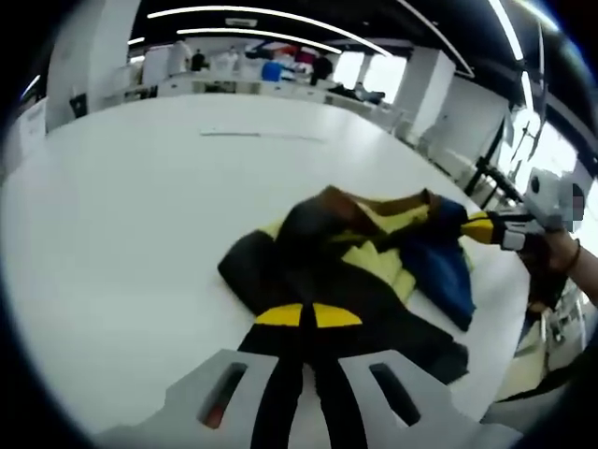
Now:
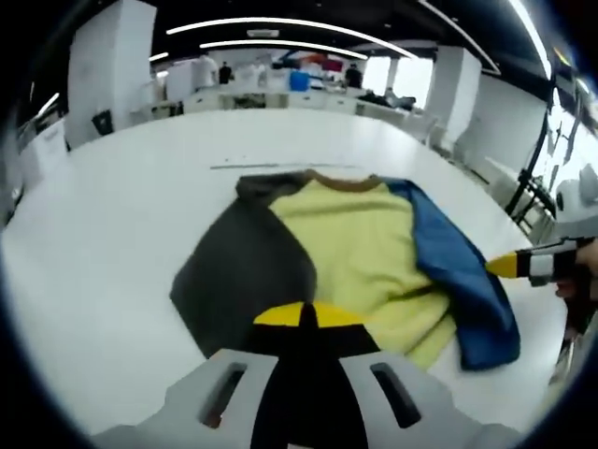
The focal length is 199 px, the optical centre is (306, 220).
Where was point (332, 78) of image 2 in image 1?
[303, 70]
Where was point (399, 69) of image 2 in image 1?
[371, 65]
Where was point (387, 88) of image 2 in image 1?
[357, 82]
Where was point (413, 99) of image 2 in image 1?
[382, 94]
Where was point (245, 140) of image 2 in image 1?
[228, 117]
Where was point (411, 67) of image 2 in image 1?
[384, 64]
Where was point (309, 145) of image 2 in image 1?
[284, 123]
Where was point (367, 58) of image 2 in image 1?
[341, 52]
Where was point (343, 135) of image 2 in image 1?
[313, 118]
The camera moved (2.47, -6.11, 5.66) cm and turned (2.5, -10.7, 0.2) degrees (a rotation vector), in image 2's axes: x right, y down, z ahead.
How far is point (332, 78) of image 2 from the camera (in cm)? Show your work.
Same point in image 1: (303, 70)
Lens distortion: too large to triangulate
Depth ≈ 415.6 cm
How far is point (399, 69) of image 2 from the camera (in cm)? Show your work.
Same point in image 1: (371, 65)
Lens distortion: too large to triangulate
Depth ≈ 383.6 cm
